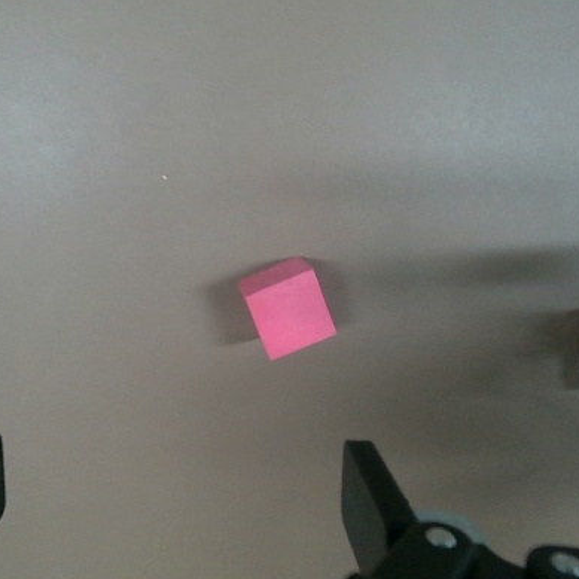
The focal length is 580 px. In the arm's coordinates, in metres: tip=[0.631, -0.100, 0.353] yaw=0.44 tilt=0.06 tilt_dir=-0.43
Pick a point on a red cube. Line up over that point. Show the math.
Red cube: at (288, 307)
Where the gripper would land: (183, 270)
Offset right in the picture ~ 0.084 m
Offset up in the picture ~ -0.023 m
Picture right, in the arm's axes = (cos(yaw), sin(yaw)) = (cos(0.44), sin(0.44)) = (0.905, 0.426)
Picture up, in the arm's axes = (-sin(yaw), cos(yaw)) = (-0.426, 0.905)
Move = offset right * picture right + offset up * picture up = 0.084 * (0.905, 0.426) + (-0.023) * (-0.426, 0.905) = (0.086, 0.015) m
New position = tip + move = (0.631, -0.100) + (0.086, 0.015) = (0.717, -0.085) m
Length of the move = sqrt(0.086**2 + 0.015**2) = 0.087 m
Lined up before the move (within 0.02 m)? 0.087 >= 0.02, so no
